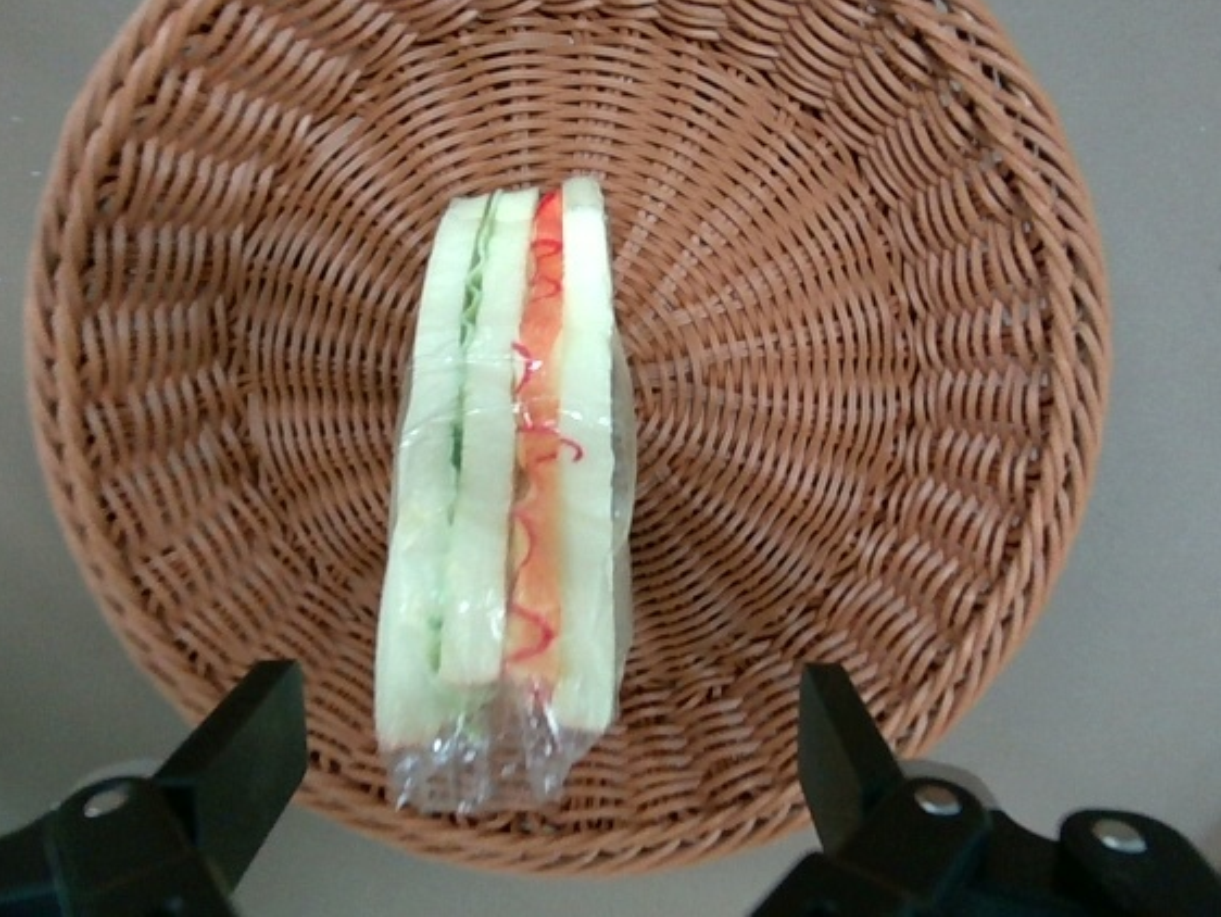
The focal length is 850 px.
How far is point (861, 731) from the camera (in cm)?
12.2
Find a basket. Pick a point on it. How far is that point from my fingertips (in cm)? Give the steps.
Where the fingertips would meet: pixel (558, 677), depth ≈ 16.3 cm
Basket: pixel (863, 298), depth ≈ 26.1 cm
Ahead = object depth - fingertip depth = 26.1 - 16.3 = 9.8 cm
Right of the fingertips ≈ 8.7 cm
Down from the fingertips ≈ -8.6 cm
Straight-line distance = sqrt(ahead^2 + right^2 + down^2) = sqrt(9.8^2 + 8.7^2 + (-8.6)^2) = 15.7 cm
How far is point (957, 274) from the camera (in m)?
0.243
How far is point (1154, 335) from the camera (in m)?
0.279
